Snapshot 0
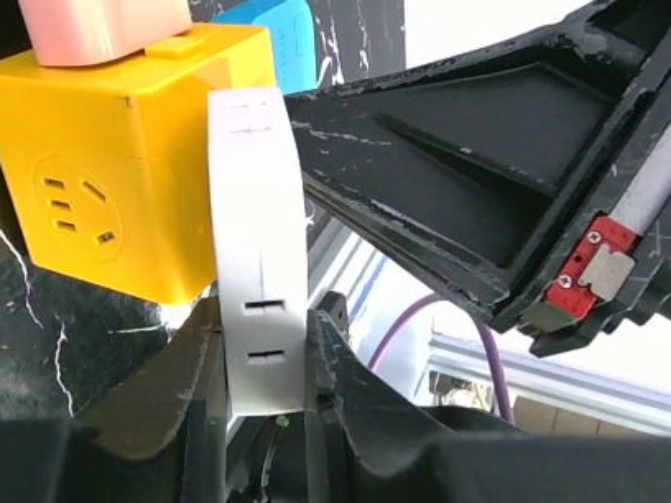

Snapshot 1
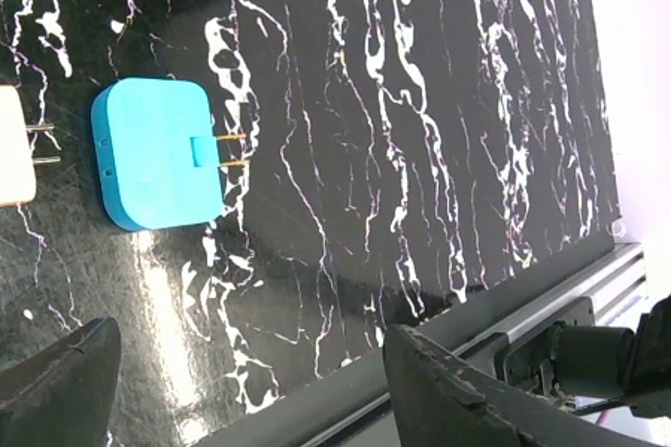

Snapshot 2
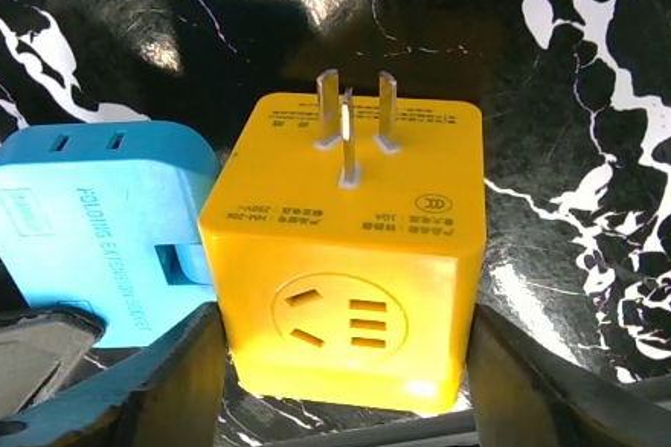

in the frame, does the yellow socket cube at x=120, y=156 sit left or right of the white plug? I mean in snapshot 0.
left
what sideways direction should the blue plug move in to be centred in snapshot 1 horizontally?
right
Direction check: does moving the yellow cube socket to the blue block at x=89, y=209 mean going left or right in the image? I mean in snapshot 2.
left
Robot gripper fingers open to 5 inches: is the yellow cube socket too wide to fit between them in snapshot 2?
No.
